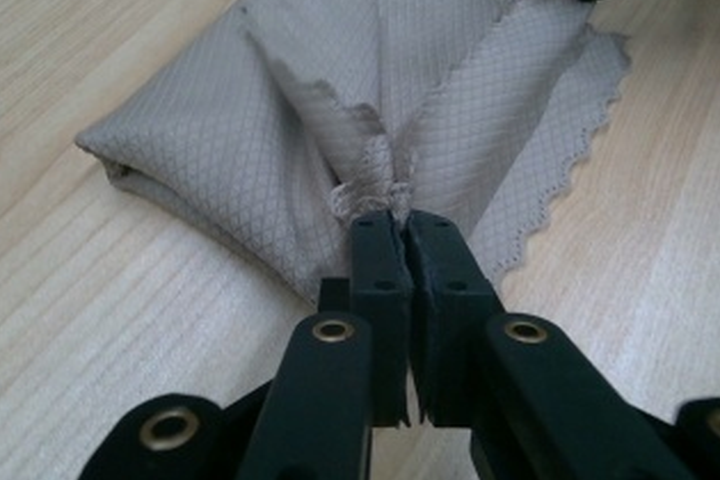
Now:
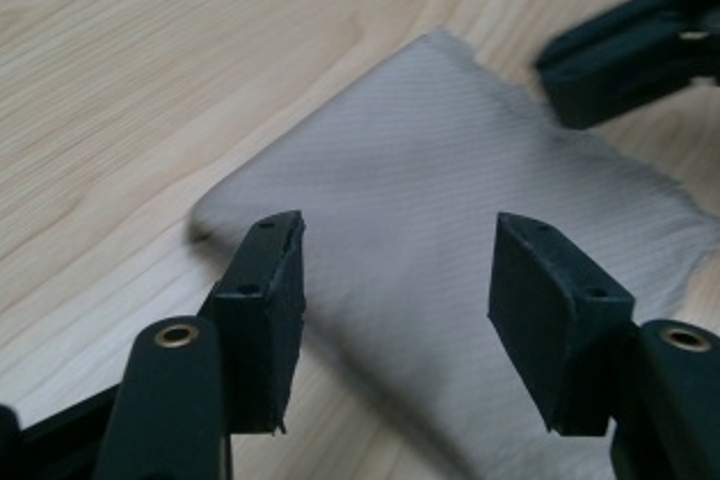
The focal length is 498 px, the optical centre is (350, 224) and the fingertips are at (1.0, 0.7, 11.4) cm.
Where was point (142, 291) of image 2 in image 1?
[75, 237]
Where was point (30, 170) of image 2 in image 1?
out of view
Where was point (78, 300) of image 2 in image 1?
[9, 257]
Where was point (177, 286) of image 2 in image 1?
[111, 227]
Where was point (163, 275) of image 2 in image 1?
[95, 217]
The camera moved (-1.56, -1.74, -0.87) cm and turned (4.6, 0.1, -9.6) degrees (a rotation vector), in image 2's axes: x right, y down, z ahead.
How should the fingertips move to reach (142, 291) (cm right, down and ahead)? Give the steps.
In image 1: (75, 237)
Lens distortion: small
Without the rotation = (75, 237) rotated by (-4.6, -0.1, 9.6) degrees = (72, 231)
Parallax in x = 72 - 142 = -70 px
Pixels from centre = 72 - 350 = -278 px
Depth = (focal length * move right - pixels from centre * move ahead) / parallax = (498 * (-1.56) - (-278) * (-0.87)) / (-70) = (-776.88 - 241.86) / (-70) = -1018.74 / (-70) = 14.6 cm
Right of the camera = (x - centre x) * depth / focal length = (142 - 350) * 14.6 / 498 = -6.1 cm
Down from the camera = (y - centre y) * depth / focal length = (291 - 224) * 14.6 / 498 = 2.0 cm
From the fingertips = (right, down, depth) - fingertips = (-6.1, 2.0, 14.6) - (1.0, 0.7, 11.4) = (-7.1, 1.3, 3.2) cm
Between the fingers? no
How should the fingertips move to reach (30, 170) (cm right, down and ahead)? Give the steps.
In image 1: out of view, so can't triangulate
Depth: about 15.9 cm
Right of the camera = (x - centre x) * depth / focal length = (30 - 350) * 15.9 / 498 = -10.2 cm
Down from the camera = (y - centre y) * depth / focal length = (170 - 224) * 15.9 / 498 = -1.7 cm
From the fingertips = (right, down, depth) - fingertips = (-10.2, -1.7, 15.9) - (1.0, 0.7, 11.4) = (-11.2, -2.4, 4.5) cm
Between the fingers? no
